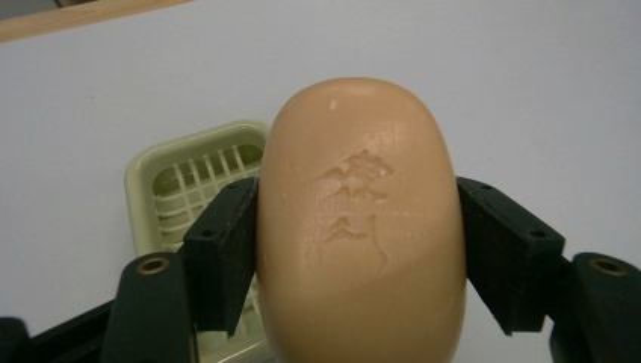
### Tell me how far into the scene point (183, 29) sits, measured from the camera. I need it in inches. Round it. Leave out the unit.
11

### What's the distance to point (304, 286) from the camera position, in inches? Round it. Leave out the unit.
3

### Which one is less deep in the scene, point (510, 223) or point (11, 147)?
point (510, 223)

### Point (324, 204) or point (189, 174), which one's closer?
point (324, 204)

